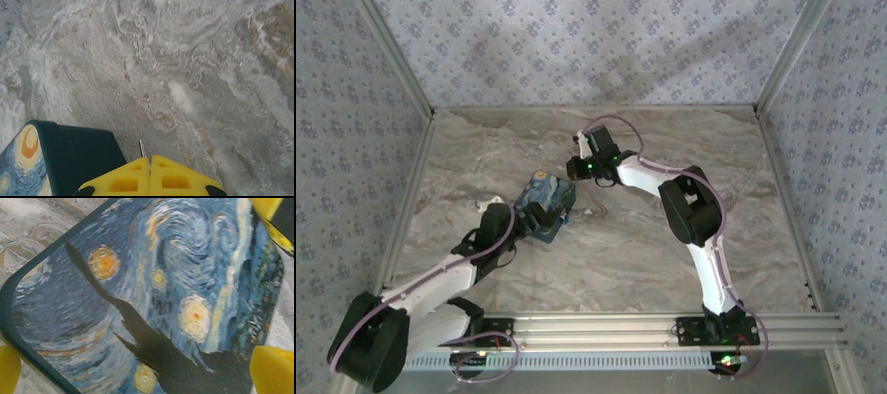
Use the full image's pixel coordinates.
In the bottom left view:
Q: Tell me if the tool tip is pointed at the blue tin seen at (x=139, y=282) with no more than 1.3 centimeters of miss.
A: No
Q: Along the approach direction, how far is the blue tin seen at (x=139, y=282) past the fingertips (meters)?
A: 0.016 meters
